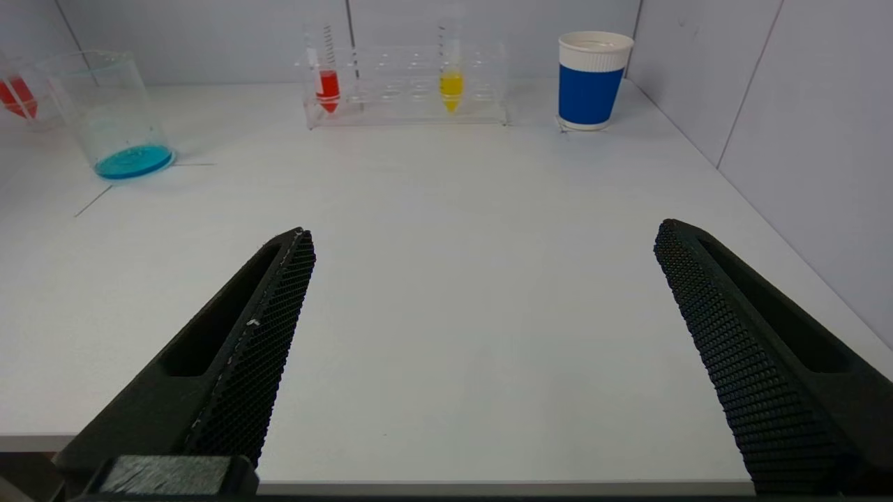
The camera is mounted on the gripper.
**What's the cup at (x=594, y=51)'s width (mm)? No need to be exact.**
About 63 millimeters.

**how long is the cup at (x=594, y=51) actually, not in the image
Report lengths in mm. No need to be exact.**
About 112 millimeters.

**For this image, determine the depth of the cup at (x=594, y=51). Report lengths in mm. No need to be exact.**
About 454 millimeters.

